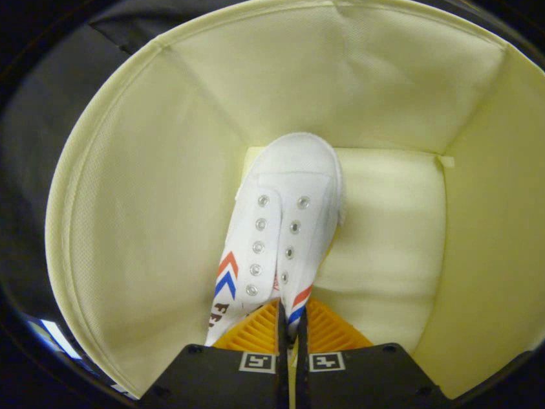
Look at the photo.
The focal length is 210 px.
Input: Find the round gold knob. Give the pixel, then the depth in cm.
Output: The camera can't see the round gold knob from here.
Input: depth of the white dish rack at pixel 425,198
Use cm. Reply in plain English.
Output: There isn't a white dish rack in this view.
Input: How much distance separates the camera from the box floor at pixel 394,242? Use cm. Reply in plain English.
Output: In this image, the depth of the box floor at pixel 394,242 is roughly 14.8 cm.
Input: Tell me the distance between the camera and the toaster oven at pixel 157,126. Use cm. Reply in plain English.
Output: I can't find the toaster oven in this picture.
